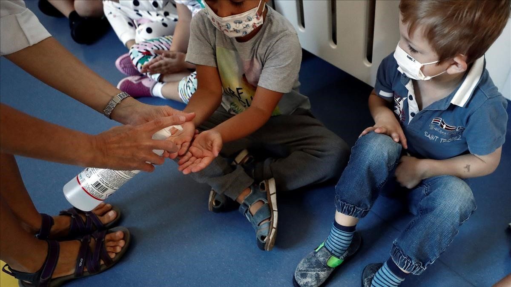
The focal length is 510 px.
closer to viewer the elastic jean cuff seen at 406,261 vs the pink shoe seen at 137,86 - the elastic jean cuff
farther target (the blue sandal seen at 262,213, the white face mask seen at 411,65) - the blue sandal
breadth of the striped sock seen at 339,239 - 6.7 cm
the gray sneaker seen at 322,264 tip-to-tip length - 18.2 cm
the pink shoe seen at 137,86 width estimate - 7.3 cm
